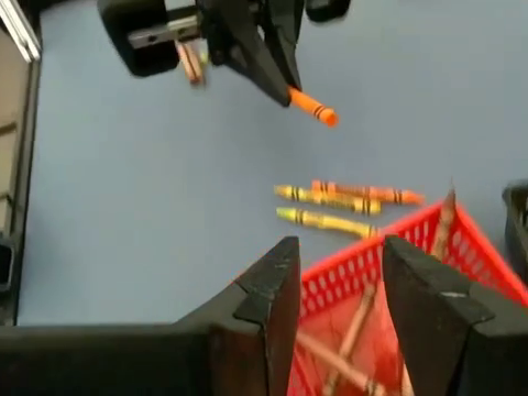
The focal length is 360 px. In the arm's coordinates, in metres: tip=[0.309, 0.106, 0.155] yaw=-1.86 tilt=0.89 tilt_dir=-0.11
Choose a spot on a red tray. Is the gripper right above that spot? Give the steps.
Red tray: at (380, 343)
Going straight down, the gripper lands at: (370, 336)
Error right in the picture ≈ 0.006 m
Error up in the picture ≈ -0.005 m
Picture right, in the arm's axes = (cos(yaw), sin(yaw)) = (cos(-1.86), sin(-1.86)) = (-0.285, -0.958)
Picture up, in the arm's axes = (-sin(yaw), cos(yaw)) = (0.958, -0.285)
Move = error right · picture right + error up · picture up = 0.006 · (-0.285, -0.958) + (-0.005) · (0.958, -0.285) = (-0.006, -0.004) m
New position = tip + move = (0.309, 0.106) + (-0.006, -0.004) = (0.303, 0.102) m
Distance to move = √((-0.006)² + (-0.004)²) = 0.007 m
Lined up (within 0.02 m)? 0.007 < 0.02, so yes
